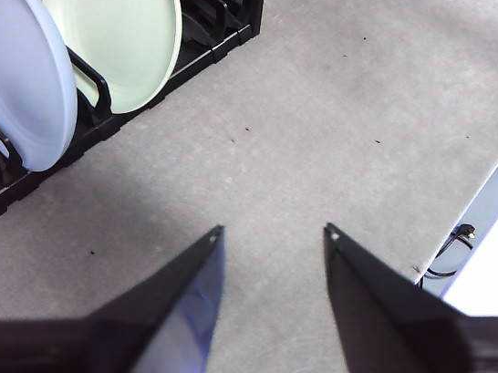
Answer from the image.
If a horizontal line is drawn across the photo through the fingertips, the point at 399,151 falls above it.
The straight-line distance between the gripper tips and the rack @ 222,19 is 44.3 cm.
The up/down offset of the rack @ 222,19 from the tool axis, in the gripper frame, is 4.8 cm up.
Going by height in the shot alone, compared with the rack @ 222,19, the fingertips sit lower.
